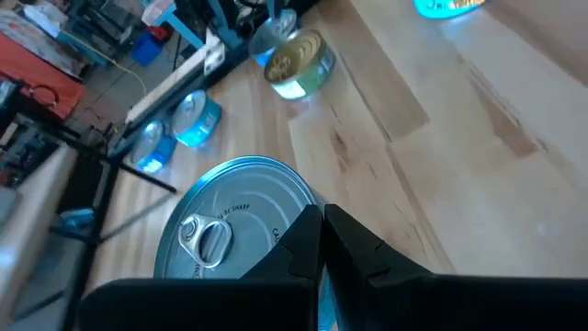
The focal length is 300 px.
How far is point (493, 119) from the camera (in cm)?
21.6
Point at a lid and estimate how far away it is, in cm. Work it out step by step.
Pixel: (188, 110)
Edge pixels: (173, 131), (204, 92)
Size in the image = sqrt((204 - 173)^2 + (131 - 92)^2) = 50 px
True size ≈ 7.8 cm
Depth = focal length * true size / size in the image = 300 * 7.8 / 50 = 46.8 cm
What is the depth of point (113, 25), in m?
4.73
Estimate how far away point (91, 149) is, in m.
0.35
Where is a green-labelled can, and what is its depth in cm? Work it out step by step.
Pixel: (300, 62)
Edge pixels: (274, 89), (326, 43)
Size in the image = sqrt((326 - 274)^2 + (89 - 43)^2) = 69 px
True size ≈ 7.9 cm
Depth = focal length * true size / size in the image = 300 * 7.9 / 69 = 34.3 cm
